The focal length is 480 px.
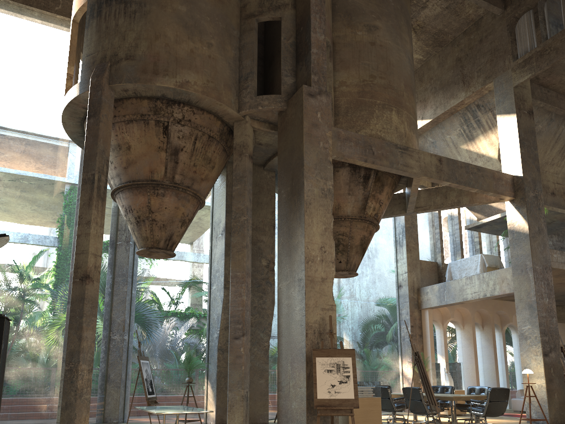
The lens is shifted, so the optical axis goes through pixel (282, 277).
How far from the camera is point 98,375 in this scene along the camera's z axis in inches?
1587

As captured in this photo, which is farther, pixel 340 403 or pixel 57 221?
pixel 57 221

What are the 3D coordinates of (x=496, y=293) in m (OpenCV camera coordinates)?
(5.95, 0.44, 13.46)

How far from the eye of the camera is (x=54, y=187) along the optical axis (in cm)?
4506

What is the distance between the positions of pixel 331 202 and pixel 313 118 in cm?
164

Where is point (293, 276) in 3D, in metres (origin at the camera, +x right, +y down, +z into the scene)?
(0.19, -0.01, 8.76)

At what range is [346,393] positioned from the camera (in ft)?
24.8

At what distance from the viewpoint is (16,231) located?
23814mm

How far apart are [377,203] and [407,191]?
175 centimetres

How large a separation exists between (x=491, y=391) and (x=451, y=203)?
18.8ft

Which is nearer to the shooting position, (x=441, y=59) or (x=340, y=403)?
(x=340, y=403)

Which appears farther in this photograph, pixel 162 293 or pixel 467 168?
pixel 162 293

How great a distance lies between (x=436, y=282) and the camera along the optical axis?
1690 centimetres

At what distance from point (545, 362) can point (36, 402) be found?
35.3 meters

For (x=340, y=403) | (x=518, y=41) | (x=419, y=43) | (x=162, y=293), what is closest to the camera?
(x=340, y=403)

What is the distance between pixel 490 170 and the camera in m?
12.5

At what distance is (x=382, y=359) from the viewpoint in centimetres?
5522

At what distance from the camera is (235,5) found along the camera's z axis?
33.5 feet

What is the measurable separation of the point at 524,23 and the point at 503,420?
10.8 meters

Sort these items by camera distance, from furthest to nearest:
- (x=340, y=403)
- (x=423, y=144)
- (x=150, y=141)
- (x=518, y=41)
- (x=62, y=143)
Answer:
(x=62, y=143) > (x=423, y=144) > (x=518, y=41) > (x=150, y=141) > (x=340, y=403)

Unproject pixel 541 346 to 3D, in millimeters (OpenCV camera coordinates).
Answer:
(6254, 1660, 11706)

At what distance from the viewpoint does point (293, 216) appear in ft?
29.4

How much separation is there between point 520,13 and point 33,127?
22438 millimetres
